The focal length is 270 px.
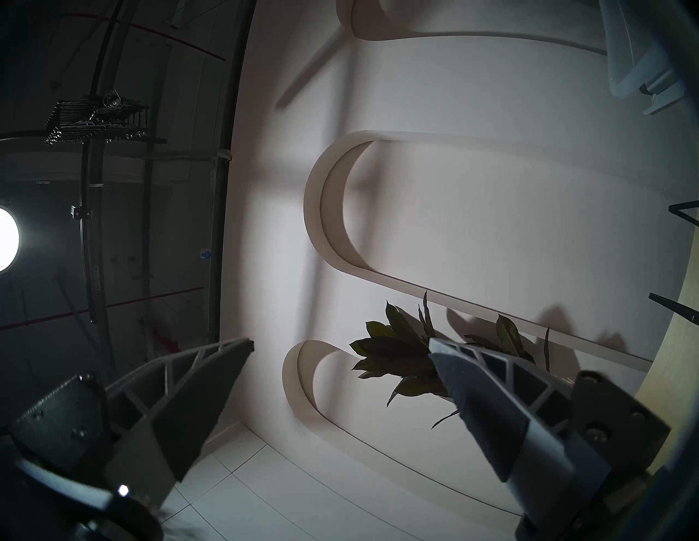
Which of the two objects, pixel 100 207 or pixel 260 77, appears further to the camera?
pixel 100 207

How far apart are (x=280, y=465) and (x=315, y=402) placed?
0.595 m

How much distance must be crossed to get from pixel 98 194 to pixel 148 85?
148.6 centimetres

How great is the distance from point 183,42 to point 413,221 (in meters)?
3.832

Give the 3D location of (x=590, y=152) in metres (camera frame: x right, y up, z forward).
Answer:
(1.007, 0.478, 0.881)

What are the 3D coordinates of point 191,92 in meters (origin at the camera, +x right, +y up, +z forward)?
(-2.056, 2.386, 3.158)

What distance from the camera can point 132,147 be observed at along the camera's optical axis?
2757 millimetres

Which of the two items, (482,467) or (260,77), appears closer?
(482,467)

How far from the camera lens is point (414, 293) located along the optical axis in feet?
4.600

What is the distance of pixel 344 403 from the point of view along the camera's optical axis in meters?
1.945

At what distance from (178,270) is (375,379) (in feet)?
10.852

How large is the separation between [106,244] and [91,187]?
0.786 meters

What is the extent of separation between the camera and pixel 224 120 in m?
1.943

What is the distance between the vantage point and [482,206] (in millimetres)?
1304

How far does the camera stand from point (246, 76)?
5.864 feet

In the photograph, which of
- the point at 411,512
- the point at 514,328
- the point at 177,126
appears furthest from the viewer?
the point at 177,126

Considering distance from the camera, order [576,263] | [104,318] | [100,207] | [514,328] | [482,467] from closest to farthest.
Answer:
[514,328] → [576,263] → [482,467] → [100,207] → [104,318]

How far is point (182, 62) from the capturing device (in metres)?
2.894

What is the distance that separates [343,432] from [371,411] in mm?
346

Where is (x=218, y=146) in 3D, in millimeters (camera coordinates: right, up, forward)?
(-991, 973, 1990)

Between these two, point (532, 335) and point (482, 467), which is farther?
point (482, 467)

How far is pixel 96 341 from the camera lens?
2.826m

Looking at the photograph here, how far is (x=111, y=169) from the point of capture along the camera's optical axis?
263.9 cm
